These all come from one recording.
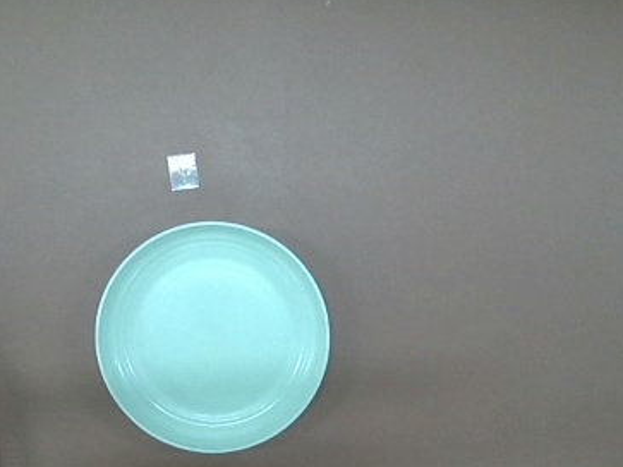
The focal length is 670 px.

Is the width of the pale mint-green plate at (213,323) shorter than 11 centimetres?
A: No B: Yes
A
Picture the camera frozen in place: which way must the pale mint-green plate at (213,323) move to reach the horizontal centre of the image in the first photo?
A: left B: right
B
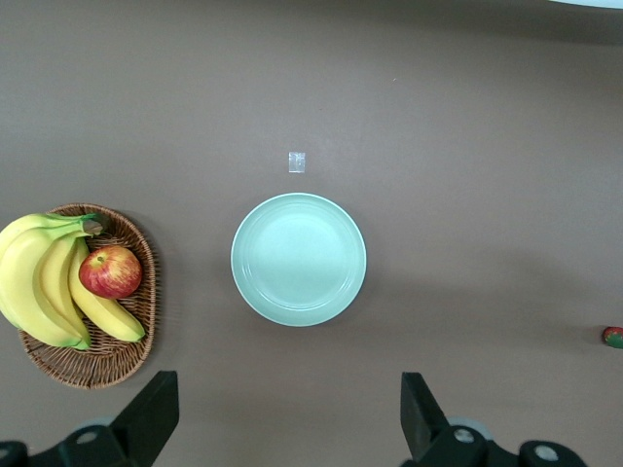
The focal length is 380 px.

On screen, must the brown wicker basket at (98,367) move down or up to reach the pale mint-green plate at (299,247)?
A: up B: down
A
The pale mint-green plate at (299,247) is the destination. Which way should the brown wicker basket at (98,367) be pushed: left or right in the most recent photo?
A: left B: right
B
